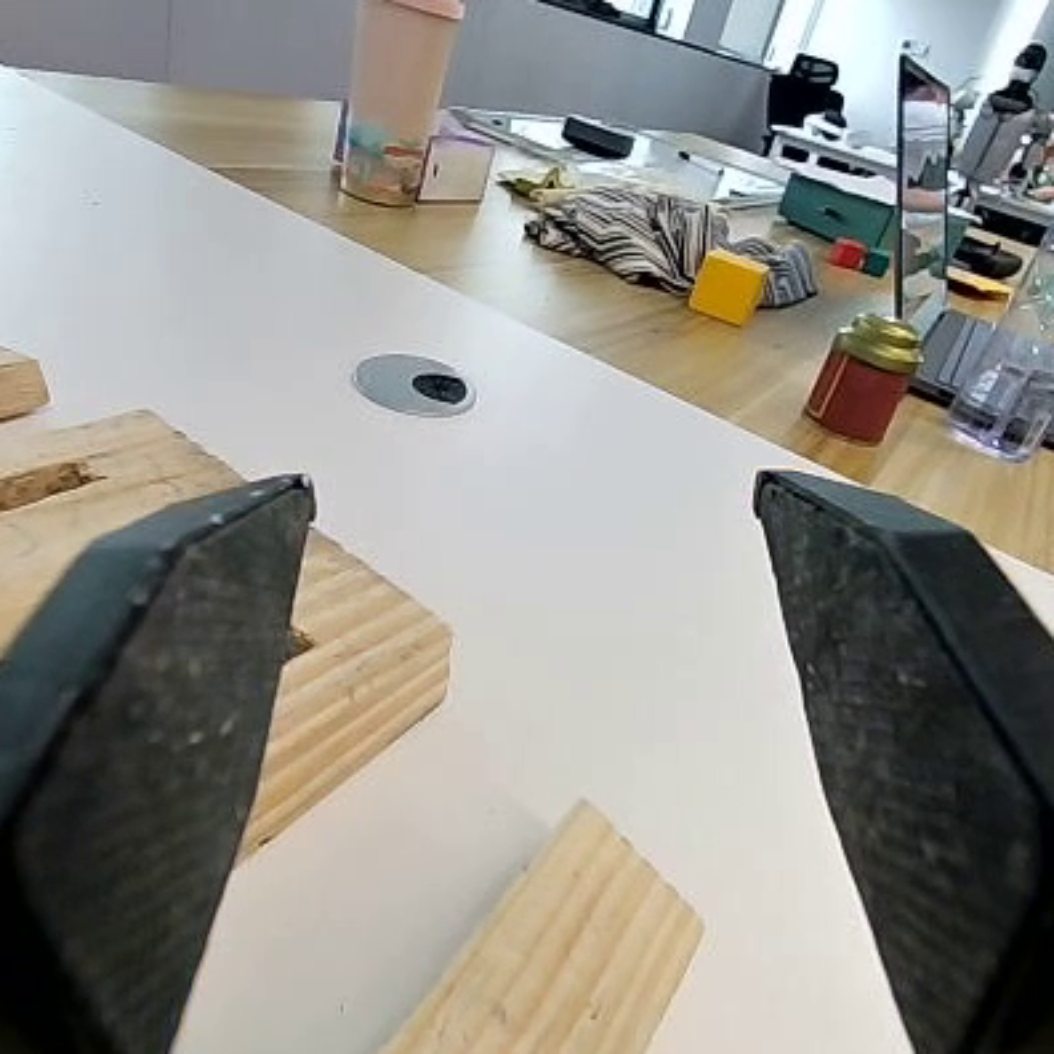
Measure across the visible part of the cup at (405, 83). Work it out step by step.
Real span ≈ 7.1 cm
Edges: (353, 70), (440, 93)
Span in the image = √((440 - 353)² + (93 - 70)²) = 90 px
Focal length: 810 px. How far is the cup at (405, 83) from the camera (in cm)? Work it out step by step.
Distance = focal length · real span / span in the image = 810 · 7.1 / 90 = 63.9 cm
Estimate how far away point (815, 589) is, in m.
0.086
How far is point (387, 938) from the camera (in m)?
0.162
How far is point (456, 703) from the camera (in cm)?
21.9
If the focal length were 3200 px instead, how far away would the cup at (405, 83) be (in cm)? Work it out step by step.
Distance = focal length · real span / span in the image = 3200 · 7.1 / 90 = 252.4 cm
